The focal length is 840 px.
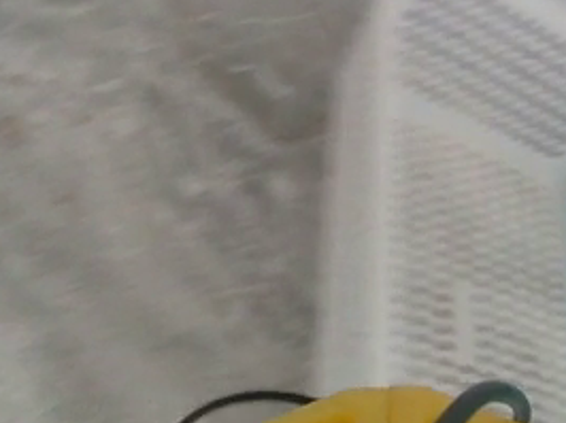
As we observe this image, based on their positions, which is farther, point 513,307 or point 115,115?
point 513,307

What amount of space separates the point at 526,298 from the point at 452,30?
0.171 metres

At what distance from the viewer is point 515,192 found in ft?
1.806

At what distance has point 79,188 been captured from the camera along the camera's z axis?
0.392m

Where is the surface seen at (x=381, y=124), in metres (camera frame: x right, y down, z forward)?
(0.043, -0.038, 0.357)

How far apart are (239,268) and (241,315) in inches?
0.95

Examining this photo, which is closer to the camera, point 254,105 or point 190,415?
point 190,415

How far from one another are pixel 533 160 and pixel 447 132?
0.073 metres

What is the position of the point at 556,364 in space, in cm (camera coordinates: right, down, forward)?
(16.4, 9.2, 49.8)

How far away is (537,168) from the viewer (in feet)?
1.867

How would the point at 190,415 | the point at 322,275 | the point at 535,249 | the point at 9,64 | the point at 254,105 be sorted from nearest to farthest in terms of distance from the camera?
1. the point at 190,415
2. the point at 9,64
3. the point at 322,275
4. the point at 254,105
5. the point at 535,249

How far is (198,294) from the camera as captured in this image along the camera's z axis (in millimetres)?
401

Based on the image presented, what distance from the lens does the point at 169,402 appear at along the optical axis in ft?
1.219

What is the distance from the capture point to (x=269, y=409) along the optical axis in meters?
0.394

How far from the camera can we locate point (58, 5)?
0.429 meters

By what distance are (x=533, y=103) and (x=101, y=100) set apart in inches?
11.02

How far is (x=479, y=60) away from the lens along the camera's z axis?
50.9 centimetres

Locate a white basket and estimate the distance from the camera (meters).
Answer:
(535, 162), 0.567 meters
